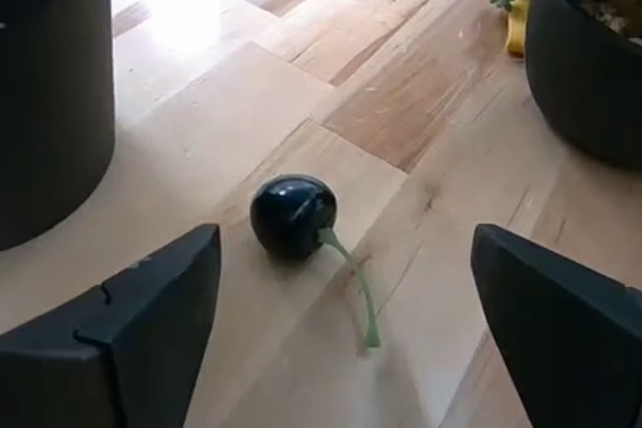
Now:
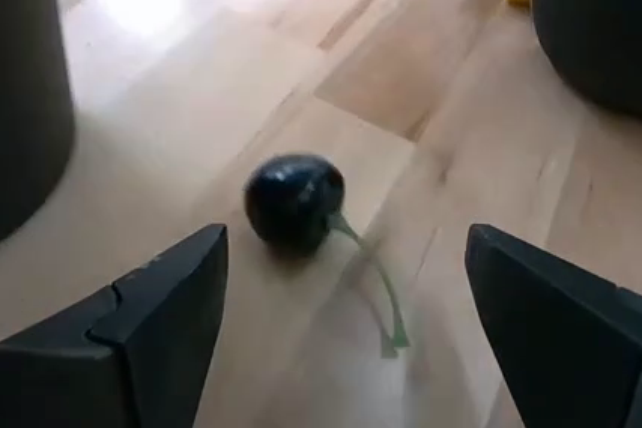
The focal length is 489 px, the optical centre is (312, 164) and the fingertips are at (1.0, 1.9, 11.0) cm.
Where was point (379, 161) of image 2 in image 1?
[372, 186]
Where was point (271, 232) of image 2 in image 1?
[269, 241]
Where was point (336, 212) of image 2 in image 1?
[326, 228]
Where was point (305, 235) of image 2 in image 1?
[298, 246]
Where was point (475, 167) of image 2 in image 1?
[459, 198]
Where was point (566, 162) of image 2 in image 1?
[542, 200]
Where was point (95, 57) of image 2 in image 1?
[136, 80]
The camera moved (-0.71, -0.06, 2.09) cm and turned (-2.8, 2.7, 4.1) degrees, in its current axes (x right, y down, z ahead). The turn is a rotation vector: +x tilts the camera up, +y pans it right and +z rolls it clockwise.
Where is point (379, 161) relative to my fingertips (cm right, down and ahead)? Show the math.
In image 1: (372, 186)
Lens distortion: small
With the camera's turn undone = (372, 186) rotated by (2.8, -2.7, -4.1) degrees = (349, 159)
Parallax in x = 349 - 379 = -30 px
Pixels from centre = 349 - 312 = 37 px
Depth = (focal length × move right - pixels from centre × move ahead) / parallax = (489 × (-0.71) - 37 × 2.09) / (-30) = (-347.19 - 77.33) / (-30) = -424.52 / (-30) = 14.2 cm
Right of the camera = (x - centre x) × depth / focal length = (379 - 312) × 14.2 / 489 = 1.9 cm
Down from the camera = (y - centre y) × depth / focal length = (161 - 164) × 14.2 / 489 = -0.1 cm
From the fingertips = (right, down, depth) - fingertips = (1.9, -0.1, 14.2) - (1.0, 1.9, 11.0) = (0.9, -2.0, 3.2) cm
If I closed now, would that point be between the fingertips? no
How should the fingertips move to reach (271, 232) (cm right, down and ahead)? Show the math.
In image 1: (269, 241)
Lens distortion: small
With the camera's turn undone = (269, 241) rotated by (2.8, -2.7, -4.1) degrees = (251, 221)
Parallax in x = 251 - 271 = -20 px
Pixels from centre = 251 - 312 = -61 px
Depth = (focal length × move right - pixels from centre × move ahead) / parallax = (489 × (-0.71) - (-61) × 2.09) / (-20) = (-347.19 - (-127.49)) / (-20) = -219.7 / (-20) = 11.0 cm
Right of the camera = (x - centre x) × depth / focal length = (271 - 312) × 11.0 / 489 = -0.9 cm
Down from the camera = (y - centre y) × depth / focal length = (232 - 164) × 11.0 / 489 = 1.5 cm
From the fingertips = (right, down, depth) - fingertips = (-0.9, 1.5, 11.0) - (1.0, 1.9, 11.0) = (-1.9, -0.4, 0.0) cm
If I closed now, would that point be between the fingertips? yes
